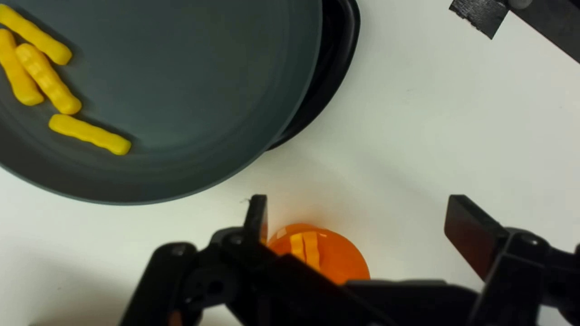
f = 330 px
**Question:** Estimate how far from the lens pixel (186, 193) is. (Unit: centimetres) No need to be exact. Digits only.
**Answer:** 22

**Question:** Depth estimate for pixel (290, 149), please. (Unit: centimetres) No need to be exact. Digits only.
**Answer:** 28

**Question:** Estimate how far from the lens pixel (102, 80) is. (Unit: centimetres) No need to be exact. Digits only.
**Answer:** 24

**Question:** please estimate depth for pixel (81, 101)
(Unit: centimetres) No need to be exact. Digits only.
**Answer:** 24

